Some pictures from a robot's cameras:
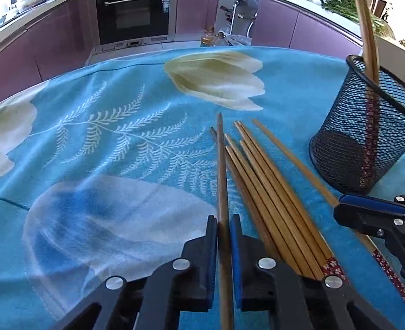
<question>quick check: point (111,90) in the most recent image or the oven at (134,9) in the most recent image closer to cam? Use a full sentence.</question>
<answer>Between point (111,90) in the most recent image and the oven at (134,9) in the most recent image, the one more in the foreground is point (111,90) in the most recent image.</answer>
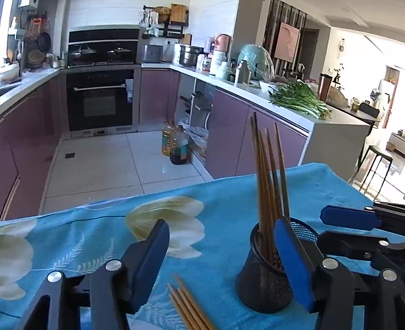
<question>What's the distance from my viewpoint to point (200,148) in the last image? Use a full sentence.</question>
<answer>The camera is separated from point (200,148) in the last image by 1.788 m.</answer>
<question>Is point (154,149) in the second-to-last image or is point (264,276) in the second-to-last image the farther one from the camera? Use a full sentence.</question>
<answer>Between point (154,149) in the second-to-last image and point (264,276) in the second-to-last image, the one lying at greater depth is point (154,149) in the second-to-last image.</answer>
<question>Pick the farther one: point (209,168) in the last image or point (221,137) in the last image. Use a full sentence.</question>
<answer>Given point (209,168) in the last image and point (221,137) in the last image, the farther one from the lens is point (209,168) in the last image.</answer>
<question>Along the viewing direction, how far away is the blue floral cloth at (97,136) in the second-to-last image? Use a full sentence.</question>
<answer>The distance from the camera to the blue floral cloth at (97,136) in the second-to-last image is 0.177 m.</answer>
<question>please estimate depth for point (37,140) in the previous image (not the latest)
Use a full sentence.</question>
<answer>From where the picture was taken, point (37,140) in the previous image (not the latest) is about 0.171 m away.</answer>
